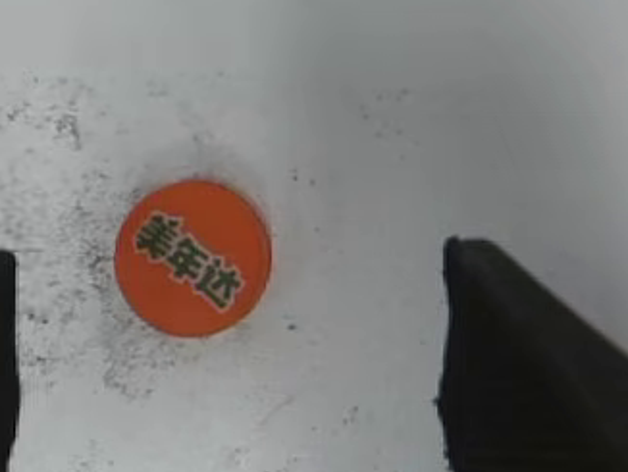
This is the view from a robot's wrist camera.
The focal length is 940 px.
In the depth comparison of the spot at (274, 85) and the spot at (551, 376), the closer one is the spot at (551, 376).
Measured point to point, the spot at (551, 376) and the cap at (193, 257) are 94 mm apart.
The depth of the cap at (193, 257) is 173 mm.
The spot at (596, 378) sits 90 mm from the camera.
Between the spot at (596, 378) and the spot at (480, 330), the distance is 18 mm.
Out of the spot at (413, 101) and the spot at (480, 330), the one further from the camera is the spot at (413, 101).
The depth of the spot at (87, 66) is 184 mm.
